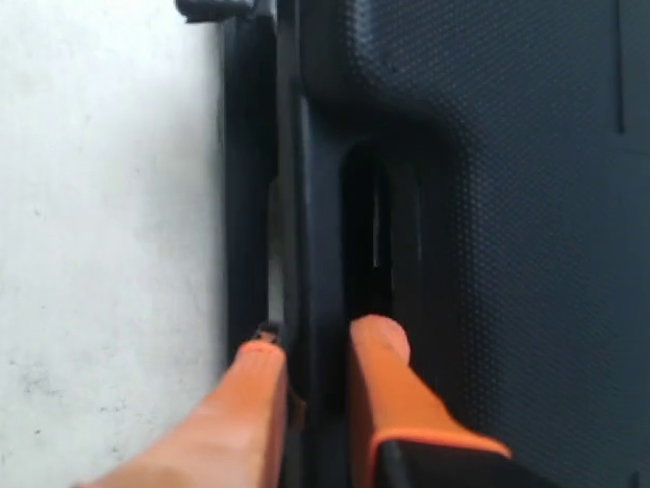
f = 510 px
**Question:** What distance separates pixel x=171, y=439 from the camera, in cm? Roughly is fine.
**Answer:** 7 cm.

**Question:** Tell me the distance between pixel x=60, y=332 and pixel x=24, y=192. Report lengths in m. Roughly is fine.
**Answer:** 0.05 m.

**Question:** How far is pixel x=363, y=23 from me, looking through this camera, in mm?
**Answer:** 114 mm.

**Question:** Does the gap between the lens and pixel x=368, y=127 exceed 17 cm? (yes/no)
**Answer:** No.

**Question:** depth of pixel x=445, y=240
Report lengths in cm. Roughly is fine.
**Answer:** 13 cm.

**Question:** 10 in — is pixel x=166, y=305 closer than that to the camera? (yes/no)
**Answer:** Yes.

